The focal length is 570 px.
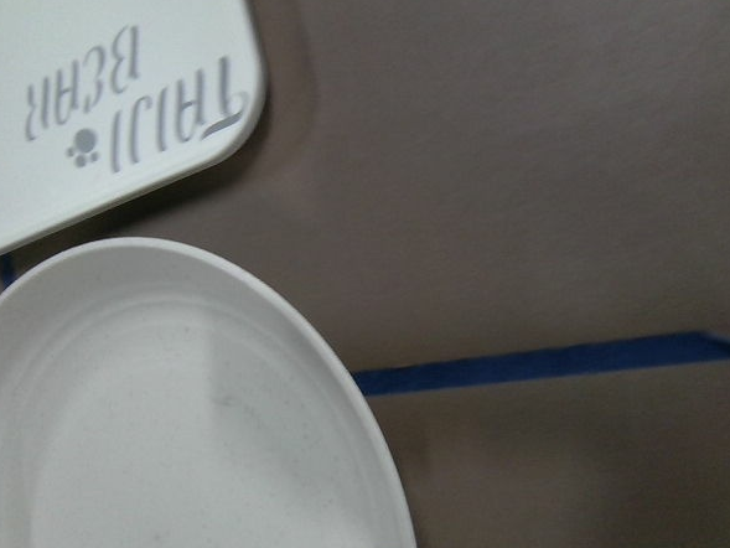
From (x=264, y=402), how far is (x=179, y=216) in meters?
0.11

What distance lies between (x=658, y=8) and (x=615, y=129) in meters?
0.04

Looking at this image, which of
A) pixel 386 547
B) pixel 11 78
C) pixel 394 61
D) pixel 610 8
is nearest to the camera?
pixel 386 547

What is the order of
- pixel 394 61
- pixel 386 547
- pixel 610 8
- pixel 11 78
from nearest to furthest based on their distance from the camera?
pixel 386 547, pixel 610 8, pixel 394 61, pixel 11 78

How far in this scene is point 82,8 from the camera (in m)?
0.28

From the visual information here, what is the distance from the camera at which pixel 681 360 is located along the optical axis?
18.0cm

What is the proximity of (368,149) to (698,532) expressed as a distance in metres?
0.17

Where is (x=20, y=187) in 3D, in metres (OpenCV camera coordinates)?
(-0.173, -0.043, 0.286)

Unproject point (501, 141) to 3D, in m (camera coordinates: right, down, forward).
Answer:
(0.049, -0.047, 0.205)

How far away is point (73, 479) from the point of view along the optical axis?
0.723 feet

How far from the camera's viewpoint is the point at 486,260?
0.21m

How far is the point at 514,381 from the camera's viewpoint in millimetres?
199

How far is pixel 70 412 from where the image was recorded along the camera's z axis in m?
0.22

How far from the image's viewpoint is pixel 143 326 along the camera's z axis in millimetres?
206

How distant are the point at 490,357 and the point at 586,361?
1.26 inches

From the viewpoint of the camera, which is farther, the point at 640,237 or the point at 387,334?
the point at 387,334

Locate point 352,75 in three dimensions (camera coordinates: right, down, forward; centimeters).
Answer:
(-0.5, -7.9, 22.7)

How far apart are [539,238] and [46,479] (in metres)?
0.21

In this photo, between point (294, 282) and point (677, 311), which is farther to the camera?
point (294, 282)

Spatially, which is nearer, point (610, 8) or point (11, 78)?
point (610, 8)

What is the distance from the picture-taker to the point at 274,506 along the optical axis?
18.5 centimetres

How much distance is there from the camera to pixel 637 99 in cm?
18.8

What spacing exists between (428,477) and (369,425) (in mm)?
55
